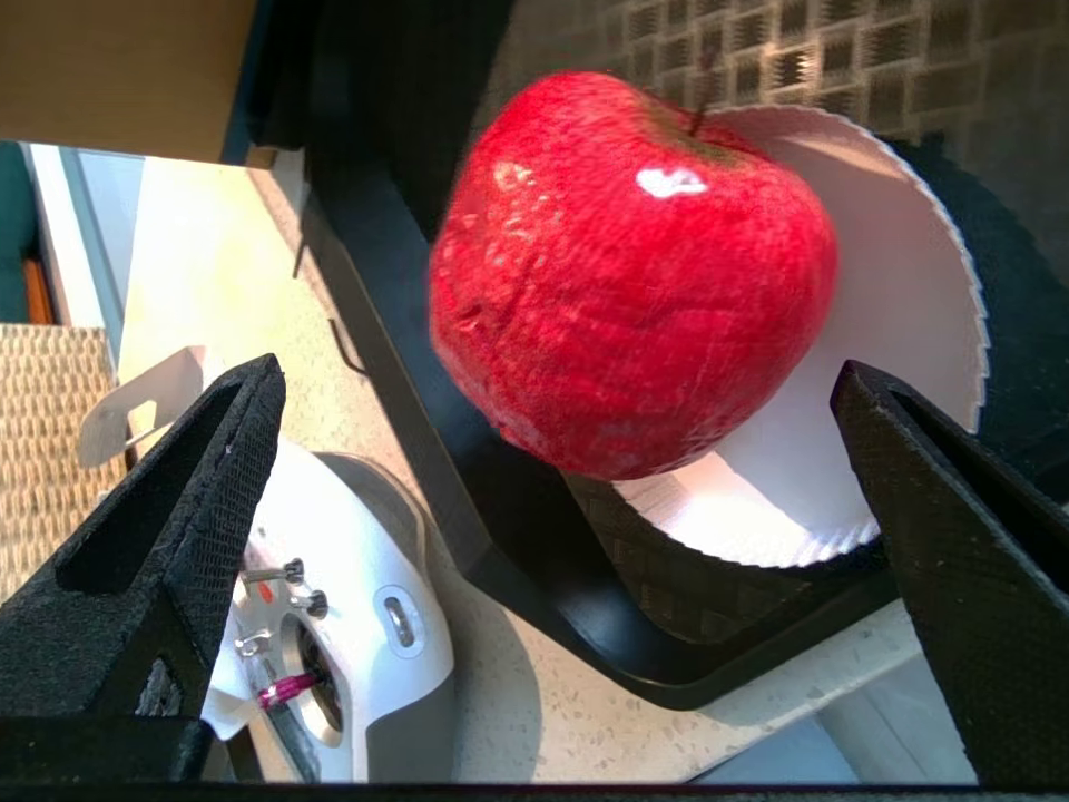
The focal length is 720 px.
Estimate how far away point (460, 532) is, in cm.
23.7
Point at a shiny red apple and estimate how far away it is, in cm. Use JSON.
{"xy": [636, 248], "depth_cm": 11.9}
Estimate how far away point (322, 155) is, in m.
0.306
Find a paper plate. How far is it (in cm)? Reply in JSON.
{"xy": [759, 505], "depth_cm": 17.6}
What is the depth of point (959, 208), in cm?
14.0
